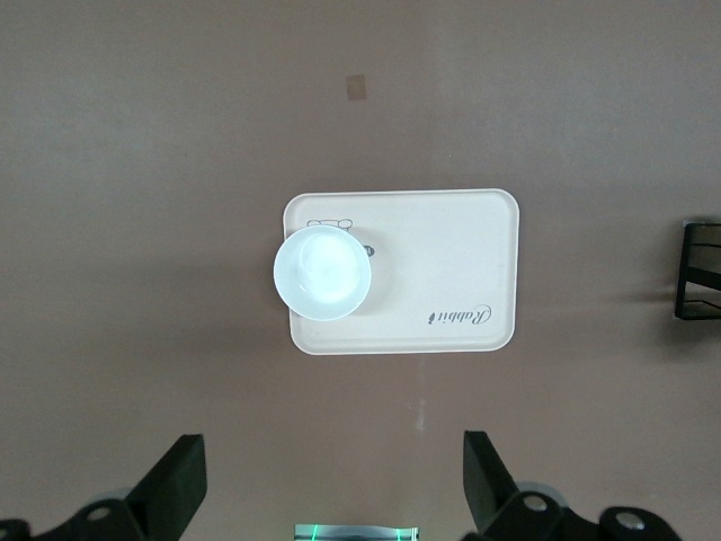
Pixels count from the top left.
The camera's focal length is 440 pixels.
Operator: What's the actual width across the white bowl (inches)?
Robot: around 4.7 inches
